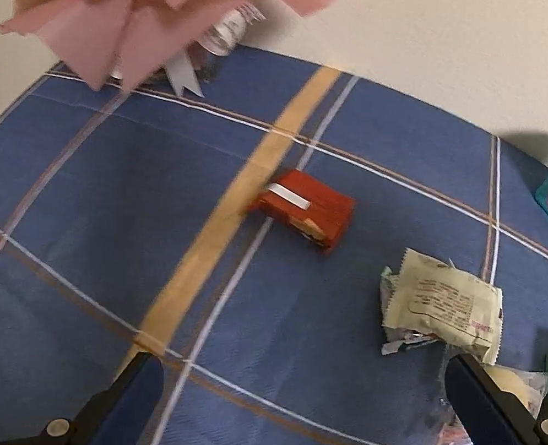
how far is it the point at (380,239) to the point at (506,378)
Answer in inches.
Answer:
5.9
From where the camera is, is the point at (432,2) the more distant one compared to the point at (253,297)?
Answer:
Yes
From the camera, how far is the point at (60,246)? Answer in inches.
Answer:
10.1
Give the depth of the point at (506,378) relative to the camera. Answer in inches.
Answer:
6.8
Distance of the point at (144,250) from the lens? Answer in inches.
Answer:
10.2
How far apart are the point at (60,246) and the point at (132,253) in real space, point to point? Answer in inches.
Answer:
3.0
